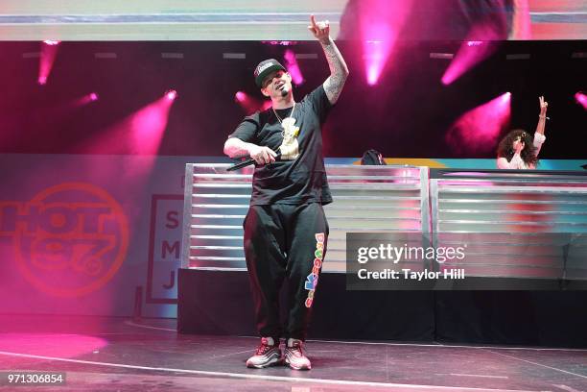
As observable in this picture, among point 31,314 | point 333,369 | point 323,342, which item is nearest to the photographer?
point 333,369

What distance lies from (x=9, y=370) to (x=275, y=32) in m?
3.23

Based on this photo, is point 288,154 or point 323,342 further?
point 323,342

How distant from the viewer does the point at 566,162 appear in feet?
21.1

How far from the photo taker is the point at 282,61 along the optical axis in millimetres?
6508

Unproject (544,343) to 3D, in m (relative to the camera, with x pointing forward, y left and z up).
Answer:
(3.68, -1.75, -1.03)

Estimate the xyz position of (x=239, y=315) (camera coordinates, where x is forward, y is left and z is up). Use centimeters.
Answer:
(391, 40, -89)

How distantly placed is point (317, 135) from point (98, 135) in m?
4.92

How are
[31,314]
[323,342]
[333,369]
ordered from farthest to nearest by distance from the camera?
[31,314], [323,342], [333,369]

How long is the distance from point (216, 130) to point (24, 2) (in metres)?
2.73

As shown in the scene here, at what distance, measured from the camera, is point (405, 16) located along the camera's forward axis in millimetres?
4441

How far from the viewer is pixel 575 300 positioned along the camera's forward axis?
3725 millimetres

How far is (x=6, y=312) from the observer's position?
643 centimetres

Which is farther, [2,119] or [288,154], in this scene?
[2,119]

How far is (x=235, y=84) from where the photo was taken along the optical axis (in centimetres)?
674

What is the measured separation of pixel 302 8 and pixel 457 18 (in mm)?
1305

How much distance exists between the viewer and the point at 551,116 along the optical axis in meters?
6.51

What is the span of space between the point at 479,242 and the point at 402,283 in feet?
2.34

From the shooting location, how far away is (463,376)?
8.05ft

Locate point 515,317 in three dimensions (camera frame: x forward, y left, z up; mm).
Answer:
(3752, -1582, -865)

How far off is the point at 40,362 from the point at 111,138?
4.77 meters

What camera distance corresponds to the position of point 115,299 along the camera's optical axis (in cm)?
651

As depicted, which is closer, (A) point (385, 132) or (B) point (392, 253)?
(B) point (392, 253)
